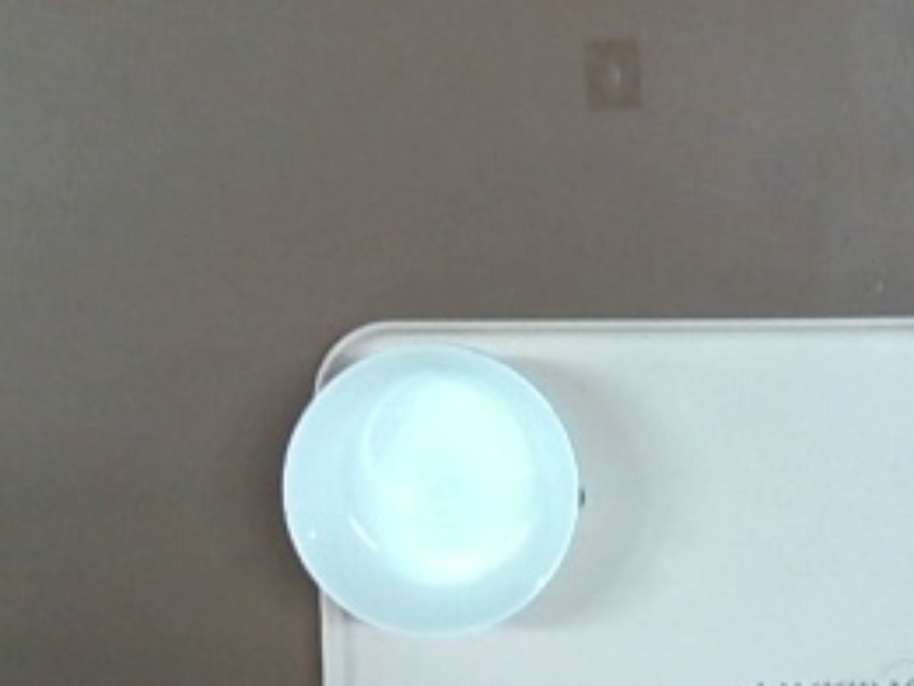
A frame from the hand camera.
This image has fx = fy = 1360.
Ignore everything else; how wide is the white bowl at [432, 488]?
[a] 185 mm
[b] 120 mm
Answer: b
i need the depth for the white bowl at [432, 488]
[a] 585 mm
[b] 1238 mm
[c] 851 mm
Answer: a
